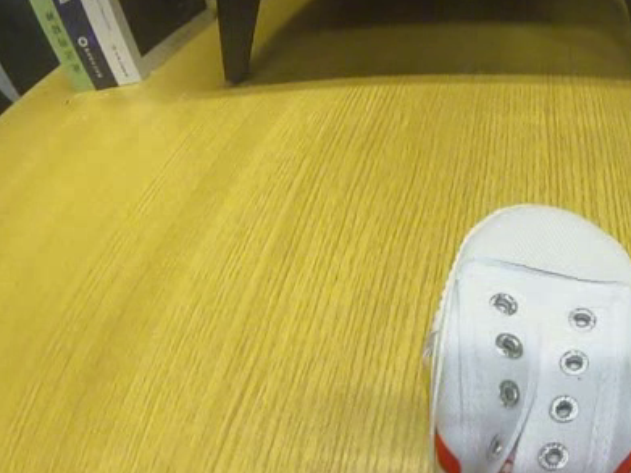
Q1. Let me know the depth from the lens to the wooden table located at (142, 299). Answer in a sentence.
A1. It's 26.2 cm away.

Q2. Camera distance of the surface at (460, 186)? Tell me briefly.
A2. Roughly 25.3 cm from the viewpoint.

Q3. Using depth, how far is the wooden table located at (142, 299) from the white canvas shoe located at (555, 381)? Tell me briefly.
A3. Around 20.6 cm.

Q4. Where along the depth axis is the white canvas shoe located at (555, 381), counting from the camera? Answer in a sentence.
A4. It's about 12.5 cm away.

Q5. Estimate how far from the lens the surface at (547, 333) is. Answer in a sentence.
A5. It's 13.3 cm away.

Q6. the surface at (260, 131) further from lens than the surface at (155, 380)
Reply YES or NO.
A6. YES

